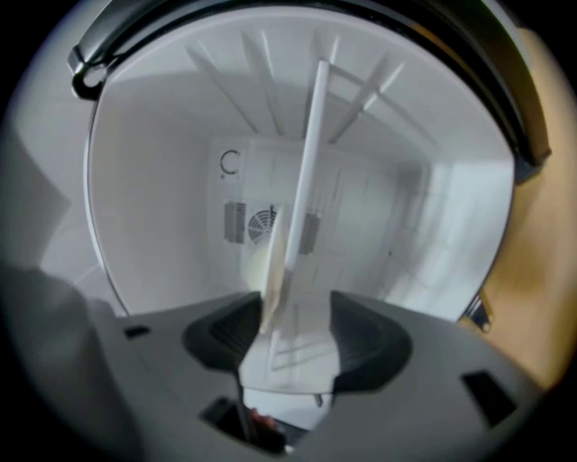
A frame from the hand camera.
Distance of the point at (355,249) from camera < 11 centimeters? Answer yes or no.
No

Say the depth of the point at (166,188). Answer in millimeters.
Approx. 145 millimeters

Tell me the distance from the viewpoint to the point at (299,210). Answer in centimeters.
Approx. 8.9 centimeters

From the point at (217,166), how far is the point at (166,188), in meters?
Approx. 0.110 meters

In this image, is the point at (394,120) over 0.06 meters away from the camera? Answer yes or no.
Yes

